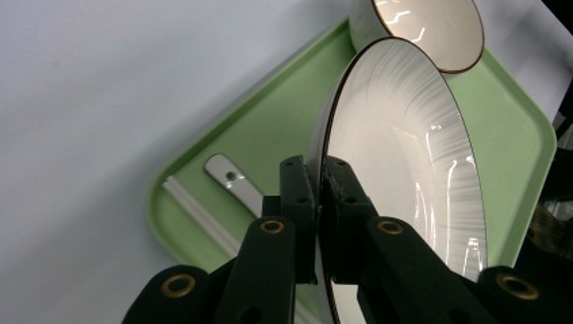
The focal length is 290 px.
What's the distance from my viewpoint to the flat white spoon handle @ (233, 182)? 206 mm
Does the gap between the lens and pixel (462, 54) exceed 550 mm? no
Which object, pixel (545, 15) or pixel (34, 219), has more distance to the camera? pixel (545, 15)
If I drew a straight line from pixel (165, 93) to the flat white spoon handle @ (233, 182), how long would it be? 81 mm
